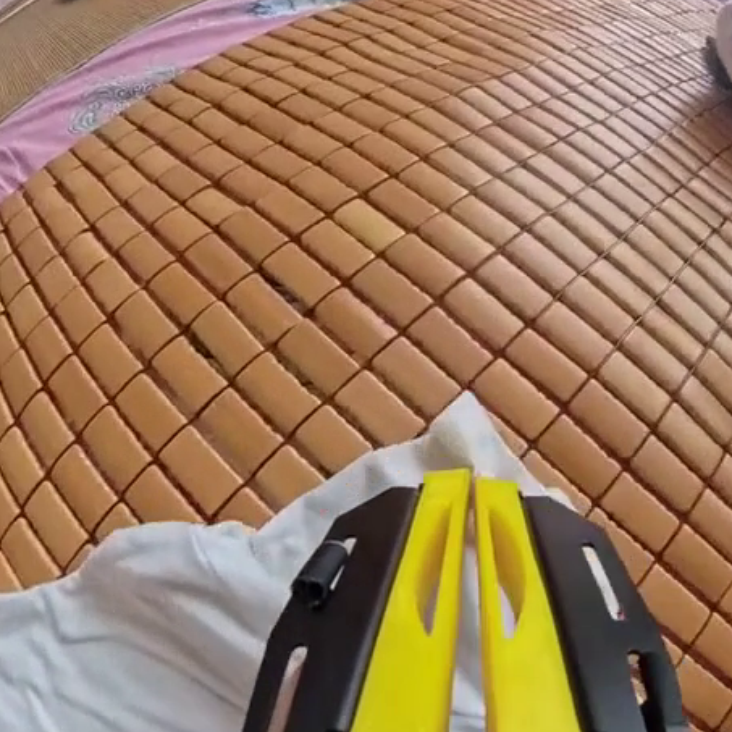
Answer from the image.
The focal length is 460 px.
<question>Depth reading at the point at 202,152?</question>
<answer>0.27 metres</answer>
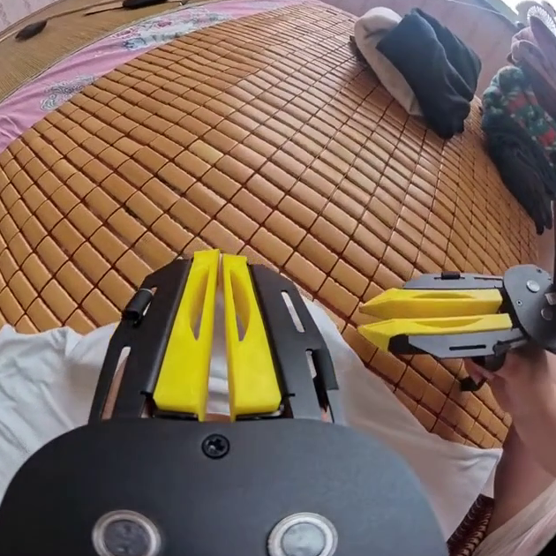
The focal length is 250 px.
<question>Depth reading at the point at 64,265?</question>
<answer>0.16 metres</answer>
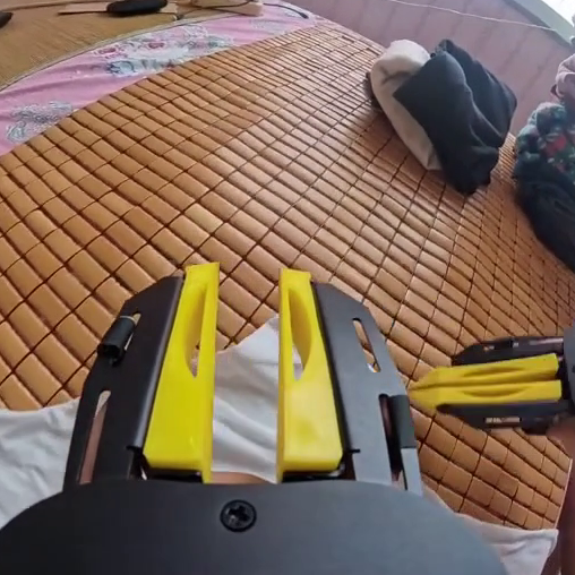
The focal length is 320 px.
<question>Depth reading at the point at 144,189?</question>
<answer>0.29 metres</answer>
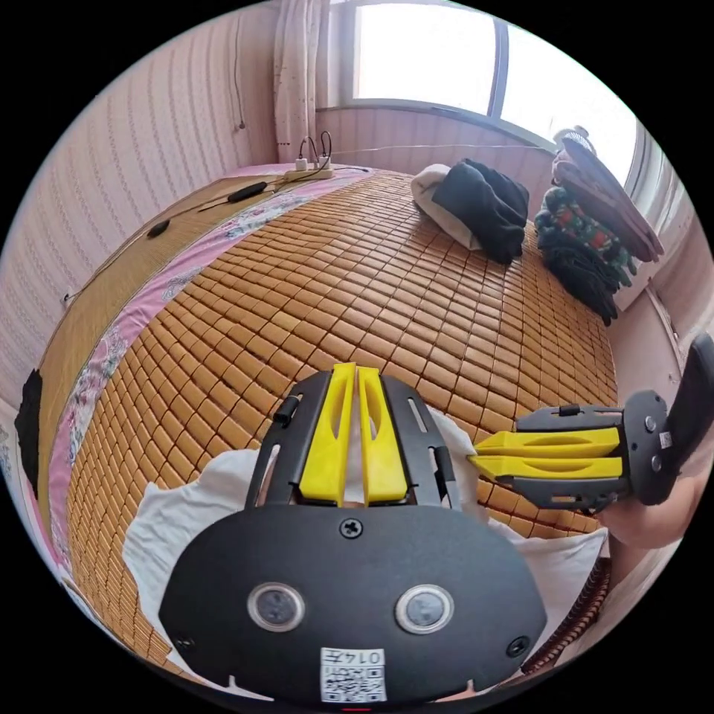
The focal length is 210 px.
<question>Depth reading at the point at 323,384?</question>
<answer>0.10 metres</answer>
